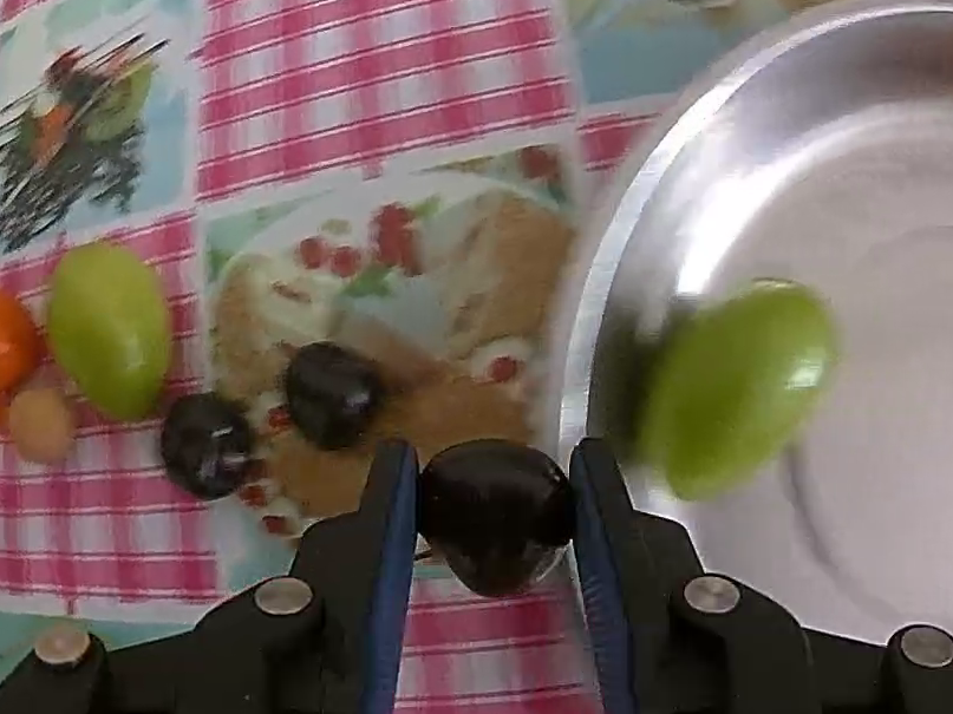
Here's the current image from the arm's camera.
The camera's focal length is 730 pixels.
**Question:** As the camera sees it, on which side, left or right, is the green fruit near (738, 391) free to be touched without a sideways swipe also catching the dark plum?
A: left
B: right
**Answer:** B

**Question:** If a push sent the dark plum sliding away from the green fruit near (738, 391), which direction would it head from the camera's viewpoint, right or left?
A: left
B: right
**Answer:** A

